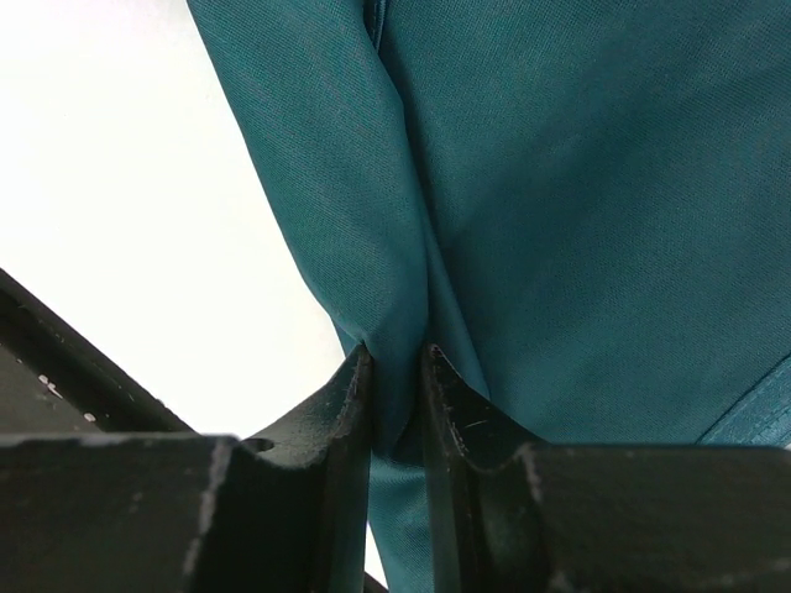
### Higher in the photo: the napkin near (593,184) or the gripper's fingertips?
the napkin near (593,184)

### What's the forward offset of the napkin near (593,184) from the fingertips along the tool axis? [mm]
20 millimeters

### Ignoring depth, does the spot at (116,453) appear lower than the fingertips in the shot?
yes

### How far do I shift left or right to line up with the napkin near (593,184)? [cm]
right: 5.2 centimeters

